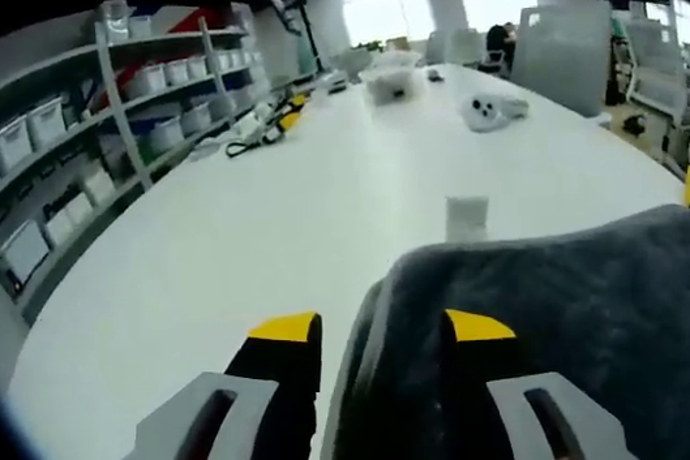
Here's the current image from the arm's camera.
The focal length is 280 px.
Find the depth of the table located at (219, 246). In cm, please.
About 29.2 cm.
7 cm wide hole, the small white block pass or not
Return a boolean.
true
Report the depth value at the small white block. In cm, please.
It's 17.6 cm away.
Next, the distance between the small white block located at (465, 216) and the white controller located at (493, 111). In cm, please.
Looks like 29.0 cm.
